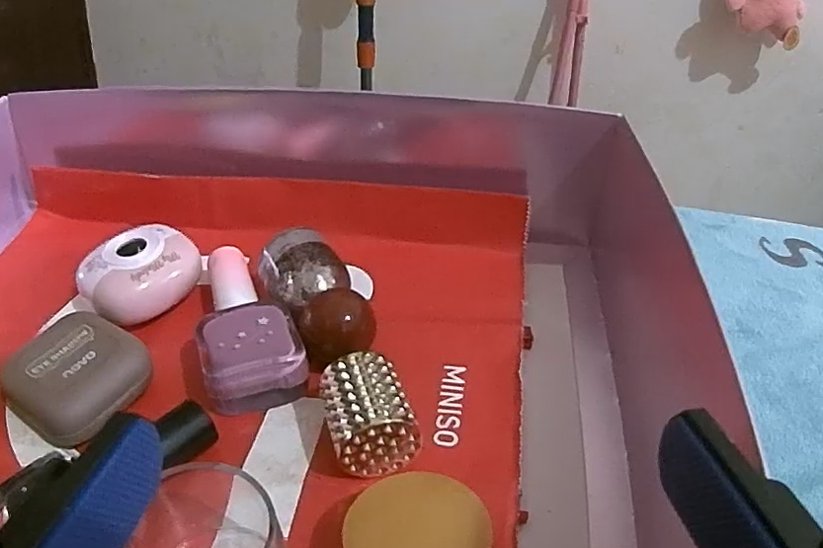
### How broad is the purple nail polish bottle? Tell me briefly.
The purple nail polish bottle: about 3.4 centimeters.

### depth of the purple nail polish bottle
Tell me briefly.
Maybe 19.4 centimeters.

